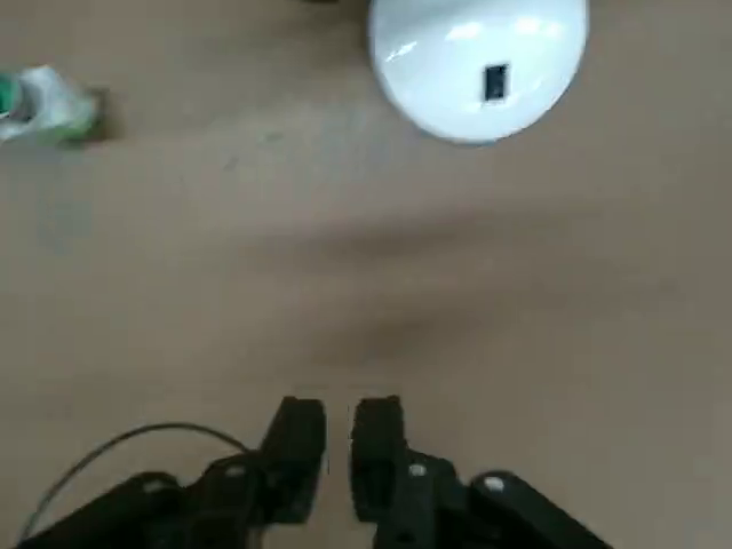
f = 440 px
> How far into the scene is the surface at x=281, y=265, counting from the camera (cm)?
about 32.2 centimeters
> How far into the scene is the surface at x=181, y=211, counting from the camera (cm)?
about 31.0 centimeters
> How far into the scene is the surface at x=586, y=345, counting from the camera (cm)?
about 34.5 centimeters
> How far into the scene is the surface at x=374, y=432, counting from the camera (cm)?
about 11.9 centimeters
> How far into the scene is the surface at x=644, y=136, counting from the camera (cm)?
about 31.2 centimeters
